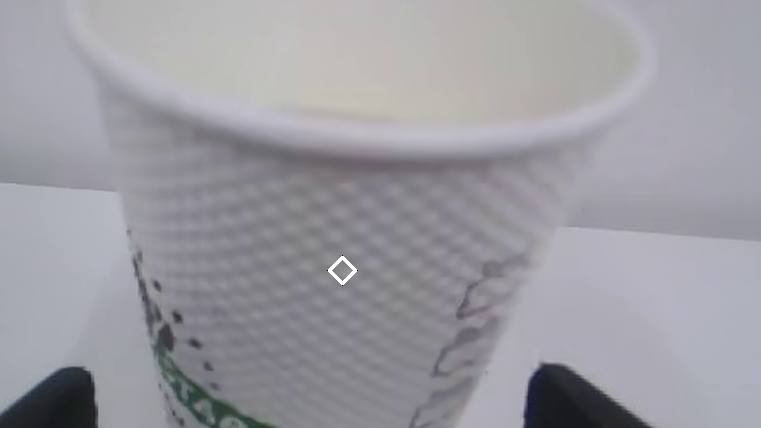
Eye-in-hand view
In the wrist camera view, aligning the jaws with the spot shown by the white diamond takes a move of 0.3 centimeters right and 3.8 centimeters up.
